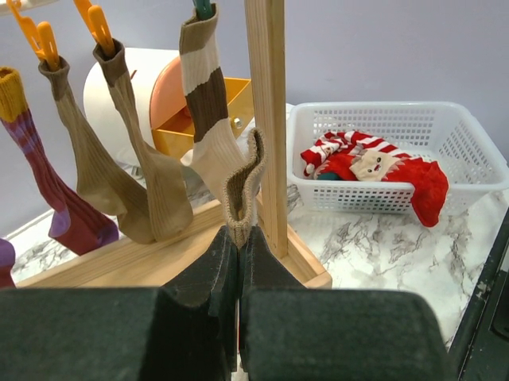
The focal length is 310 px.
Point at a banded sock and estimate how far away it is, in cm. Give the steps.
Position in the image: (241, 188)
Endpoints: (224, 184), (259, 190)
Size in the image = √((259 - 224)² + (190 - 184)²) = 36 px
True size ≈ 1.6 cm
Depth = focal length · true size / size in the image = 310 · 1.6 / 36 = 13.8 cm
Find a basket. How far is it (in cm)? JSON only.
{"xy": [439, 131], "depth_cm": 65.8}
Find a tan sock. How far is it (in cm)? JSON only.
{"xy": [170, 208], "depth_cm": 47.8}
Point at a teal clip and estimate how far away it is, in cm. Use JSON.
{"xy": [203, 12], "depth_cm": 26.0}
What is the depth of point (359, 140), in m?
0.65
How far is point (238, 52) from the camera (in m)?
0.89
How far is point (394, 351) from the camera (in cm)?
3.1
